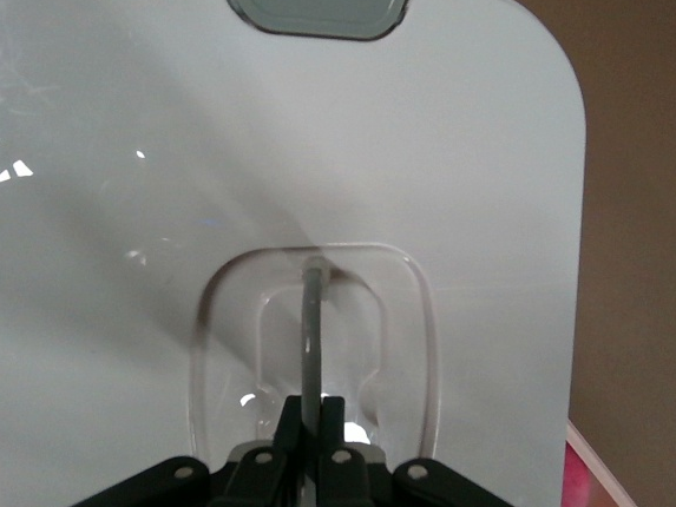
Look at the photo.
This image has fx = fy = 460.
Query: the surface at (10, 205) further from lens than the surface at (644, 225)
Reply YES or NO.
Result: NO
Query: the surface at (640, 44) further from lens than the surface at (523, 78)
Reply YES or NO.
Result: YES
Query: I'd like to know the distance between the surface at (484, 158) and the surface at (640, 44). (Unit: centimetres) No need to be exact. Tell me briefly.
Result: About 38 cm.
